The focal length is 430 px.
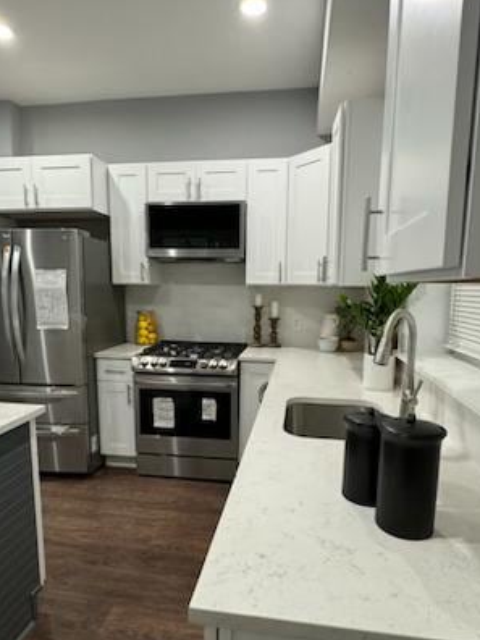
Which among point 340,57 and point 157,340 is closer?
point 340,57

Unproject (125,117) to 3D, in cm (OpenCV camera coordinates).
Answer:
(-91, -159, 349)

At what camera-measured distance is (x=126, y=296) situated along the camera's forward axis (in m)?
3.62

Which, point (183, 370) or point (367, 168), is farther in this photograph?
point (183, 370)

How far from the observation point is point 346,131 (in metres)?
2.25

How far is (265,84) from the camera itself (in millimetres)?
3216

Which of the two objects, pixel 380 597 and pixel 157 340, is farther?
pixel 157 340

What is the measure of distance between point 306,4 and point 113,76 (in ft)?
4.79

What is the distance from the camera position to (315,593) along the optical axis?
69cm

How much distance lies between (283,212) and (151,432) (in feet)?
6.03

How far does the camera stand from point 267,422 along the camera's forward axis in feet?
5.18

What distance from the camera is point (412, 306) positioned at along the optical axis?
79.2 inches

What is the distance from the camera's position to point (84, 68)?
2975 millimetres

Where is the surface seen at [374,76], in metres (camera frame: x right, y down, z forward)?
(0.67, -1.21, 2.22)

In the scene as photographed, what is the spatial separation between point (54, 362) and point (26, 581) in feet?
5.17

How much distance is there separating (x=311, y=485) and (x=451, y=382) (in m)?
0.63

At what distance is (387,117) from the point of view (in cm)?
89

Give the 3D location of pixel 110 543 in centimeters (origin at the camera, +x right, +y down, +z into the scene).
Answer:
(-71, 125, 229)

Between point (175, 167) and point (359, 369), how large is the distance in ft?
6.29

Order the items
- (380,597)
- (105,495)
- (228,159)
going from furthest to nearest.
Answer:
(228,159) → (105,495) → (380,597)

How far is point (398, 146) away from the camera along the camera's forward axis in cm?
81

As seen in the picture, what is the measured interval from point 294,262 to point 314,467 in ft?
6.69

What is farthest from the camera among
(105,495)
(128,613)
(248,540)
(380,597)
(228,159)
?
(228,159)
